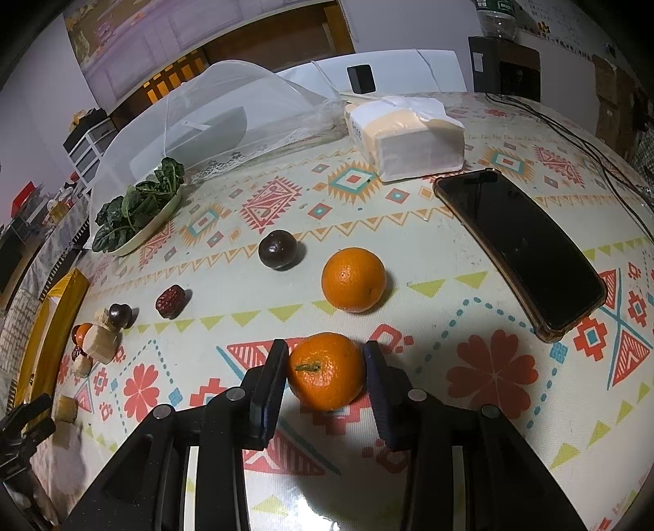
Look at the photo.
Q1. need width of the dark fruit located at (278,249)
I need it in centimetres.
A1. 3.0 centimetres

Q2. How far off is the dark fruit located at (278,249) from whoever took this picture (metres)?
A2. 0.175 metres

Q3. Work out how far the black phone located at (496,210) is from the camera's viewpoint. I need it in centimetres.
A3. 15.0 centimetres

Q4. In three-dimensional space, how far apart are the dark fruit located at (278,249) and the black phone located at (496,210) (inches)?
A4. 6.5 inches

